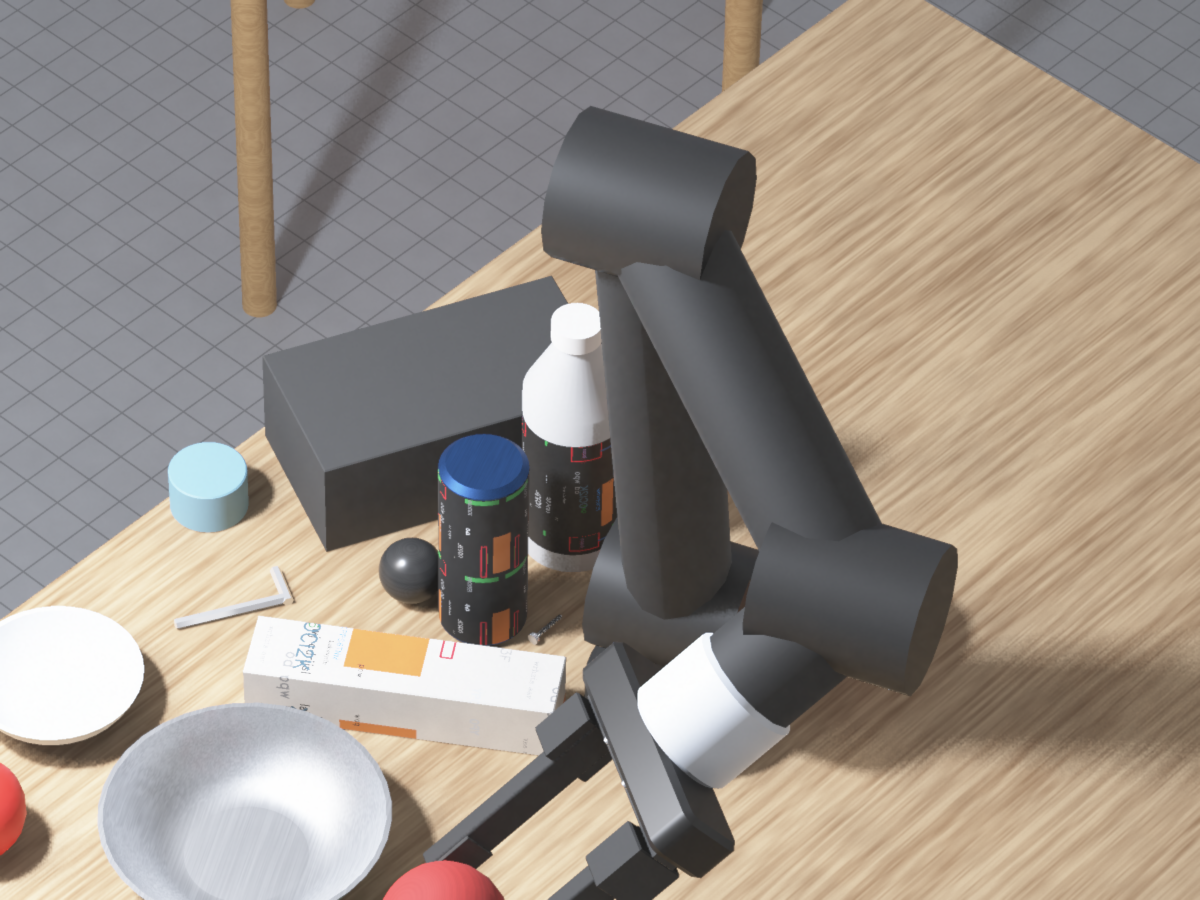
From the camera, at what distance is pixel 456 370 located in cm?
327.8

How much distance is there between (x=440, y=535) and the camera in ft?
10.395

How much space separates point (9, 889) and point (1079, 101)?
94.6 cm

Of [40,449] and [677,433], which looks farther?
[40,449]

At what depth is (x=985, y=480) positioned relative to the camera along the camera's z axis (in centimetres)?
332.1

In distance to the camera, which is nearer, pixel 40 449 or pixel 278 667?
pixel 278 667

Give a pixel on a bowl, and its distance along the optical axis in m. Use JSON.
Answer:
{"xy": [244, 807], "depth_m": 3.120}

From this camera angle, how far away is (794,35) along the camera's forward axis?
4622 mm

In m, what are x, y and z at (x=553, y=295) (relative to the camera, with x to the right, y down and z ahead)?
(-0.029, -0.095, 3.325)

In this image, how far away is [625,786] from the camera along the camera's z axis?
9.147 feet

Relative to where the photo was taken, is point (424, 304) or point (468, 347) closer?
point (468, 347)

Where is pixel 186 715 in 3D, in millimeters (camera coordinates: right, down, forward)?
(-239, 153, 3119)

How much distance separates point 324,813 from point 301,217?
140.1 cm

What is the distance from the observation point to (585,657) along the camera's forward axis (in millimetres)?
3212

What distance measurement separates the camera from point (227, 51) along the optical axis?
15.069 ft

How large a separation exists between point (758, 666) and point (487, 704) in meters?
0.404

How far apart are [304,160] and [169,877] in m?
1.500

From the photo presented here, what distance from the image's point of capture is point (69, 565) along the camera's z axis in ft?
13.691
